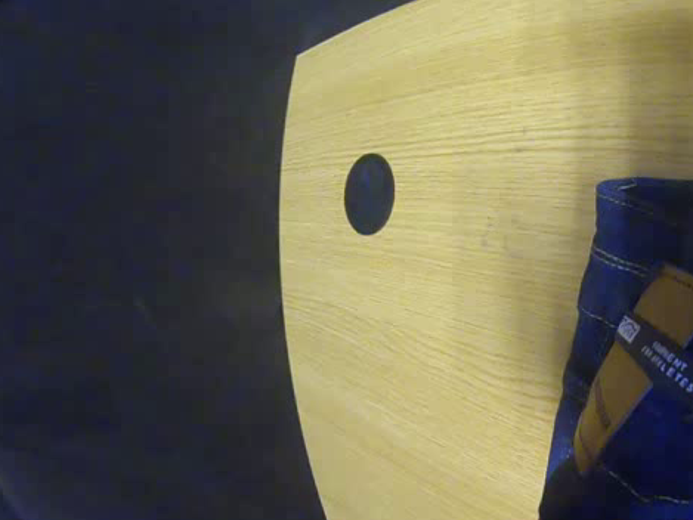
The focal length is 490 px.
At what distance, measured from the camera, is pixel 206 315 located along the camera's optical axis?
0.38m

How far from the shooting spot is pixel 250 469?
41.0cm

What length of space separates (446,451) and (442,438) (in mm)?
11

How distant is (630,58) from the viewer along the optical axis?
15.6 cm

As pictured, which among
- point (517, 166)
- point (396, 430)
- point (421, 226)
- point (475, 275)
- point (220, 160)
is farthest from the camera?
point (220, 160)

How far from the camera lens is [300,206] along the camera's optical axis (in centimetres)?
40.3

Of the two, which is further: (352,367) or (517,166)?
(352,367)

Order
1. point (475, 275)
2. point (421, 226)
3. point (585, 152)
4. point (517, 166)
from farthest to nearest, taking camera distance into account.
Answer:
point (421, 226)
point (475, 275)
point (517, 166)
point (585, 152)

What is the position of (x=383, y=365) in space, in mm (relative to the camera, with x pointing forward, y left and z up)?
(322, -24, -82)

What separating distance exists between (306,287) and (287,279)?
36mm

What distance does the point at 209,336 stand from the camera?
38.6cm

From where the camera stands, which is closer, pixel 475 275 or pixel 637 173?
pixel 637 173

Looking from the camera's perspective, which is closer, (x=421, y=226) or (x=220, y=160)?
(x=421, y=226)

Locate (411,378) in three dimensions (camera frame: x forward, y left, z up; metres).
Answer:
(0.296, -0.040, -0.086)

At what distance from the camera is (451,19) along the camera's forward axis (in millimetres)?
245

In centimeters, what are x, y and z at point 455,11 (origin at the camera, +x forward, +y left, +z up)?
(24.2, -4.4, 16.7)

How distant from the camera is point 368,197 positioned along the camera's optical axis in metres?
0.32

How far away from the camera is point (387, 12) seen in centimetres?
29.9

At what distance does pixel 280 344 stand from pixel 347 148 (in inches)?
8.56

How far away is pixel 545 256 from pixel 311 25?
13.95 inches

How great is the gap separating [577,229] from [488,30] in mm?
136

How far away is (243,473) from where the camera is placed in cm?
40.3

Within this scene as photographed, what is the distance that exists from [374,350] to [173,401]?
17.7cm
